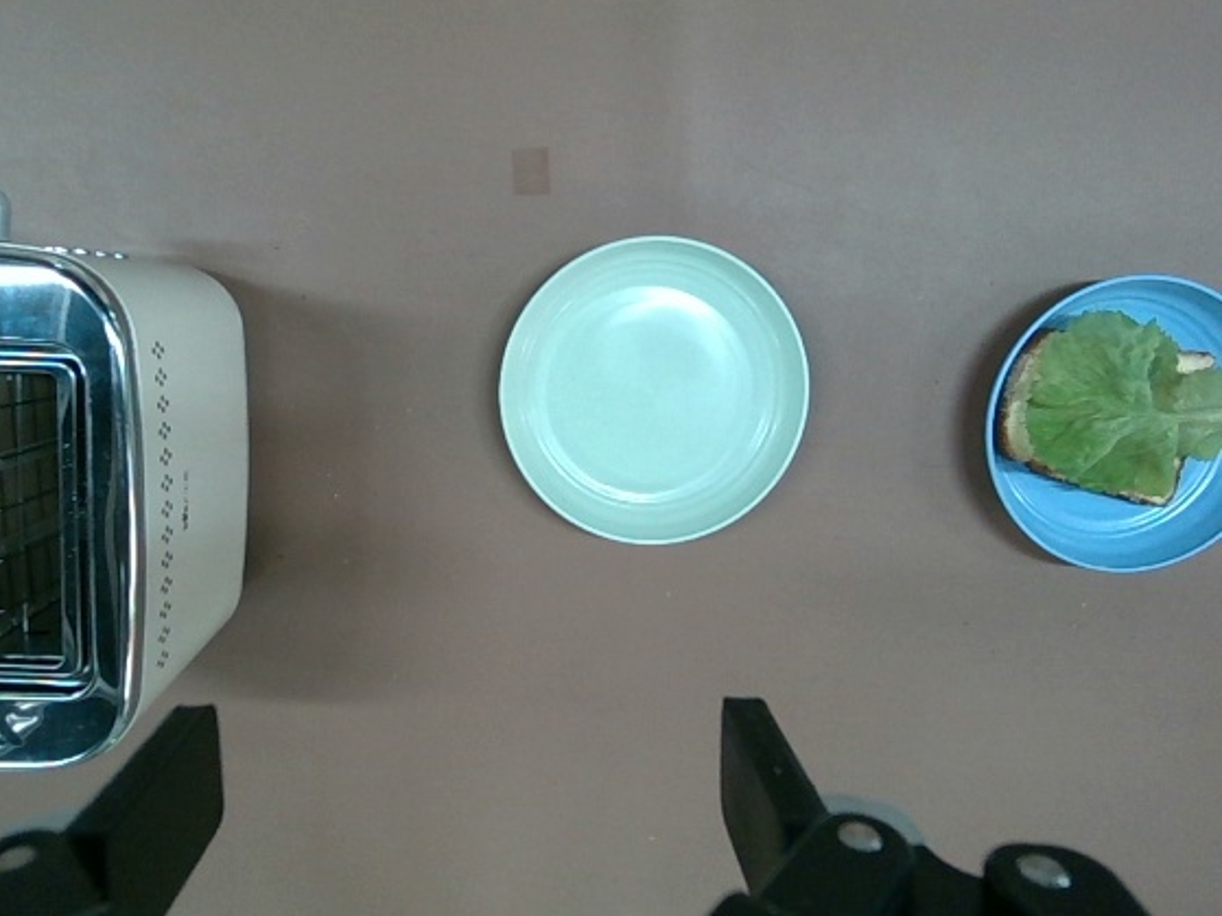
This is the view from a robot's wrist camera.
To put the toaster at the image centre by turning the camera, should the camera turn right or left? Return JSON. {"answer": "left"}
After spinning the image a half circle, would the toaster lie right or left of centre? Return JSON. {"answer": "right"}
